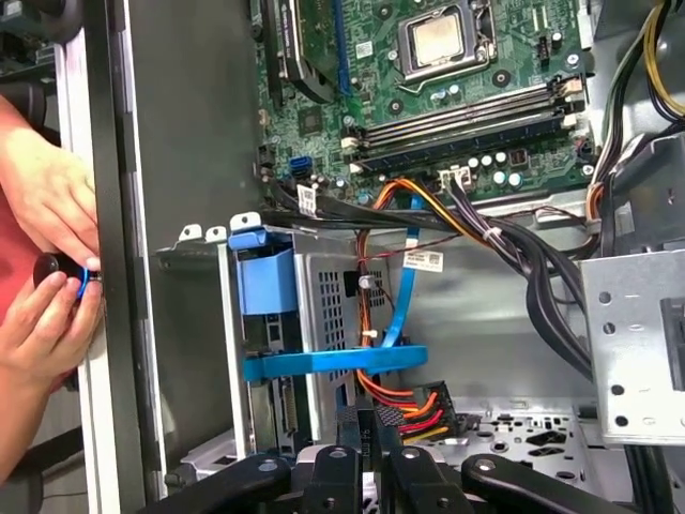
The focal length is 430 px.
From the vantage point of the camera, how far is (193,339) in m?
0.263

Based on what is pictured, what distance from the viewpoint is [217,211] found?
298 millimetres

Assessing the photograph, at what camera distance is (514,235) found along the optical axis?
0.765ft

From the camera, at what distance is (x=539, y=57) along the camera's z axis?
0.273 metres

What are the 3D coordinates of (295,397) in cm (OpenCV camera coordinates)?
(-2.1, 6.4, 20.2)

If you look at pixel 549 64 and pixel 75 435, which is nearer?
pixel 549 64

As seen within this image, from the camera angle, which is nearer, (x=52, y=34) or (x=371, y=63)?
(x=371, y=63)

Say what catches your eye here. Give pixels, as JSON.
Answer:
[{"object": "light blue cable", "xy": [408, 278]}]

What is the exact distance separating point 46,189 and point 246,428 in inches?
15.15

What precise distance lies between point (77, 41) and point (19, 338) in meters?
0.348

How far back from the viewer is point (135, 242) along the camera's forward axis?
0.217 m

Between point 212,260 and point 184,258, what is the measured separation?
34 mm

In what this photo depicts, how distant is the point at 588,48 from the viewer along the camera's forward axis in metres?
0.277

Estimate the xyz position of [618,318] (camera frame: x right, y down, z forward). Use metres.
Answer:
(0.091, 0.018, 0.137)

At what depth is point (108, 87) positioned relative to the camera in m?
0.218

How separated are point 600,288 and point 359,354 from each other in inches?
3.48

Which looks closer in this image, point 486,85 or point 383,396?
point 383,396

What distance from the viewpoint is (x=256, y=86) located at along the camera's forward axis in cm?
37.2
